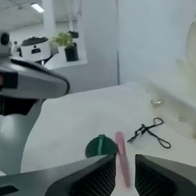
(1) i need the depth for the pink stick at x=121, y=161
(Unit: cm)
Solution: 16.5
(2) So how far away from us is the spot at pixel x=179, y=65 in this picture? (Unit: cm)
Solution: 26.4
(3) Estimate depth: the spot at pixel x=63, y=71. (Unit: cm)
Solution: 85.5
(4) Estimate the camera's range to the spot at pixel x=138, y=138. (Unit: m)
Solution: 0.200
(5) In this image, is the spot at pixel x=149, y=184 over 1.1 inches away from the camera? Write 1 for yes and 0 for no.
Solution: 1
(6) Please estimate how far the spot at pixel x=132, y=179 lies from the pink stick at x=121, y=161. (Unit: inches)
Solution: 1.3
